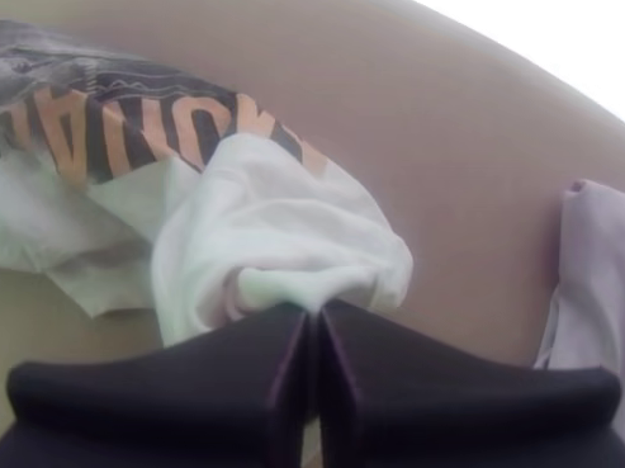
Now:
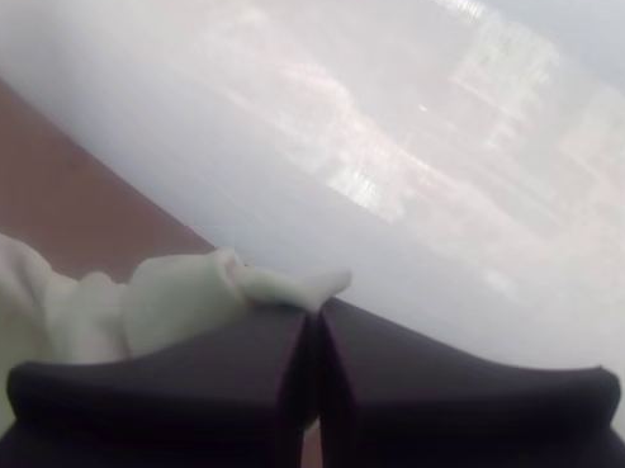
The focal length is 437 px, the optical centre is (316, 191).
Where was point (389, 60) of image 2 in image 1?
out of view
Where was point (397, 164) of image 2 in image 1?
out of view
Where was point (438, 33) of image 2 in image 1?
out of view
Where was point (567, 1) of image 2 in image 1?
out of view
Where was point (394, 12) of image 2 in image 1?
out of view
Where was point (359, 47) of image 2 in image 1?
out of view
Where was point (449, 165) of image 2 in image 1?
out of view
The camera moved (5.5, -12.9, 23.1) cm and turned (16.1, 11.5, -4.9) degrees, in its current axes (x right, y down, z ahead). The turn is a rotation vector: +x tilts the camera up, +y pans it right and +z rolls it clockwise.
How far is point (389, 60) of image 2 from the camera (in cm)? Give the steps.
Same point in image 1: out of view, so can't triangulate
Estimated depth ≈ 36.1 cm
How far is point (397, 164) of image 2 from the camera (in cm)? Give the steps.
Same point in image 1: out of view, so can't triangulate
Estimated depth ≈ 40.6 cm
